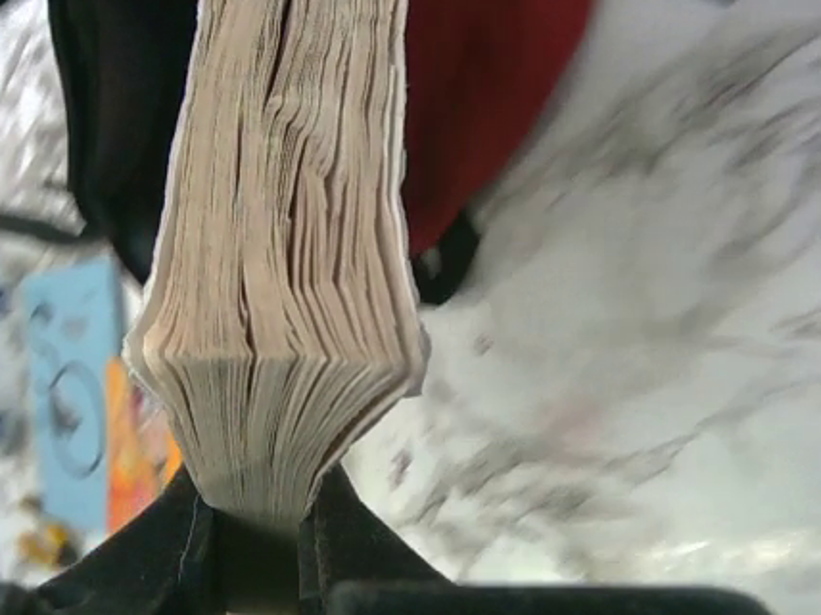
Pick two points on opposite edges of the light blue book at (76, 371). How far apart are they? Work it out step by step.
Physical size ~ 21.5 cm
Edges: (69, 267), (89, 533)
Size in the image = sqrt((89 - 69)**2 + (533 - 267)**2) = 267 px
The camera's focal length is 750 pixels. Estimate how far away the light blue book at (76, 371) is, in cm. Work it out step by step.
Distance from the camera = focal length * physical size / size in the image = 750 * 21.5 / 267 = 60.4 cm
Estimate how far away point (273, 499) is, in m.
0.11
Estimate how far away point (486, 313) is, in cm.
34.5
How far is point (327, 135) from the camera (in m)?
0.10
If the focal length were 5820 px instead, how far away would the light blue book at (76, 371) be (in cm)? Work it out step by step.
Distance from the camera = focal length * physical size / size in the image = 5820 * 21.5 / 267 = 468.7 cm
